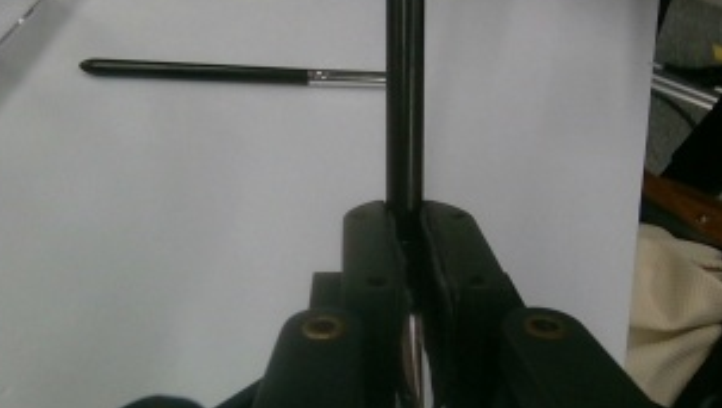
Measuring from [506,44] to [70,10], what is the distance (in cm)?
22.4

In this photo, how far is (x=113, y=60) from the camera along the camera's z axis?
23.3cm

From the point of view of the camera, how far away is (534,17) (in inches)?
11.84

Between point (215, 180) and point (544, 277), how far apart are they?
151mm

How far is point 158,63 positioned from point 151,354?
13.0 centimetres

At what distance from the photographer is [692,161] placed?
1.552ft

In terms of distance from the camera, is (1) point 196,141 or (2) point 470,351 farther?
(1) point 196,141

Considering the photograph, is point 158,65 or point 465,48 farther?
point 465,48

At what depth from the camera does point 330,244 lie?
219 mm

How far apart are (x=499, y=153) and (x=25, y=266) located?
0.211 metres

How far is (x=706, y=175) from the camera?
0.471 meters

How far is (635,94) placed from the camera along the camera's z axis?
0.951 ft

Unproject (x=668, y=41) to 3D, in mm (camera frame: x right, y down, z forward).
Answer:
(818, -431, 1383)

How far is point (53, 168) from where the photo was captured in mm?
211

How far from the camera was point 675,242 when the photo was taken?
354mm

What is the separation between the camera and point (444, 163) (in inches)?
9.75

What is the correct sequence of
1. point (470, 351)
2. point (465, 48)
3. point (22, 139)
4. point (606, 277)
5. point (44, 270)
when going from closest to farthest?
point (470, 351), point (44, 270), point (22, 139), point (606, 277), point (465, 48)

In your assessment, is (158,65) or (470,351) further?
(158,65)

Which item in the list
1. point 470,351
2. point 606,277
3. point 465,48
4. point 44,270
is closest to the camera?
point 470,351

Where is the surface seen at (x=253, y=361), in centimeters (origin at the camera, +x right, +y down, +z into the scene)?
(-4.1, 5.9, 19.3)

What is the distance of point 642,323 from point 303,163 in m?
0.223

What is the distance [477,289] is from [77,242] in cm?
17.9

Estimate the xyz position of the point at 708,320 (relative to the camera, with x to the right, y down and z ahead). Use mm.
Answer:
(203, 68, 300)
